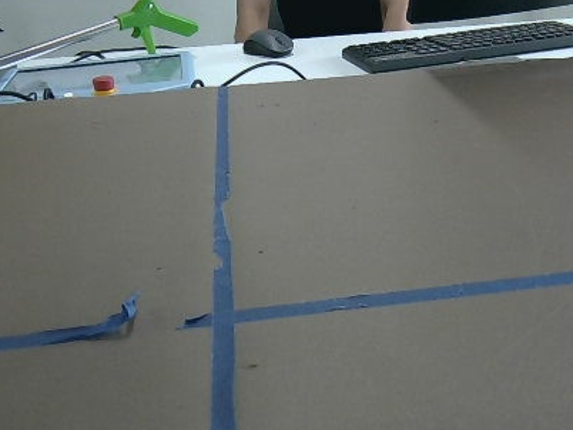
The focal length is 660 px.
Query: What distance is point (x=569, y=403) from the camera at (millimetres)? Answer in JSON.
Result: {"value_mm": 243}
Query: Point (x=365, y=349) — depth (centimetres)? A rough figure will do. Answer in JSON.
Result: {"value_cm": 28}
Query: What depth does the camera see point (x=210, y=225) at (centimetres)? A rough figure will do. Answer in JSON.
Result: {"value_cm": 39}
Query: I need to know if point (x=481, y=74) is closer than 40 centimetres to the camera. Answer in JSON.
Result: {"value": false}
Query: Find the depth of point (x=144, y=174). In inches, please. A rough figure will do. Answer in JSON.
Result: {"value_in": 19}
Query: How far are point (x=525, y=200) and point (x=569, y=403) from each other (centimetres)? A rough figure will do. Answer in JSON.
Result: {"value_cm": 18}
